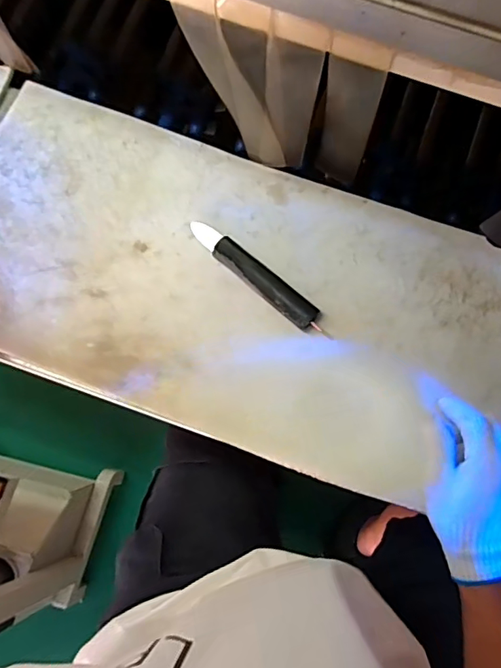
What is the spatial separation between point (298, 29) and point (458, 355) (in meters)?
0.334

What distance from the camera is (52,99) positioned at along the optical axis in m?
0.625

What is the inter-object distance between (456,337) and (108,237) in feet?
1.293

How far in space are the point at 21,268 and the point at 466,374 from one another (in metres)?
0.490

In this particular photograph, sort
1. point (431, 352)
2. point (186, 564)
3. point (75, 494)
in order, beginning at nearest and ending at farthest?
point (431, 352)
point (186, 564)
point (75, 494)

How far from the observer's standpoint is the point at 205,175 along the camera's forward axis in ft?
1.879

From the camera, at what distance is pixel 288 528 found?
107.4 cm

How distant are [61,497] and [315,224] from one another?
83.3cm

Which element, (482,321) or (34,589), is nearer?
(482,321)

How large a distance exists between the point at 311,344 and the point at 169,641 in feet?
0.992

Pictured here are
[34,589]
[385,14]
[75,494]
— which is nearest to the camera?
[385,14]

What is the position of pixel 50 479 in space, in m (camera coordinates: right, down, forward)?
(-0.418, 0.314, 1.175)

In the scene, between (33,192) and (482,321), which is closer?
(482,321)

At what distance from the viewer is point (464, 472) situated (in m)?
0.409

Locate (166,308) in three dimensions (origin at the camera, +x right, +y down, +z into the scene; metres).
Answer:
(-0.082, -0.028, 0.547)

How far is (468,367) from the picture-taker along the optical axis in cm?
49.1

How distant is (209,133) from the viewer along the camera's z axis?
0.638 metres

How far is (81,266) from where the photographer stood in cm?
57.6

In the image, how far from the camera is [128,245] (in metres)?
0.572

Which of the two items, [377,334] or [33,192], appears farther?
[33,192]

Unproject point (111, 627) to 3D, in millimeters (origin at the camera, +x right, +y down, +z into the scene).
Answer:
(-134, 299, 542)

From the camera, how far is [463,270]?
1.686 feet

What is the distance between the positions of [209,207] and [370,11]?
283mm
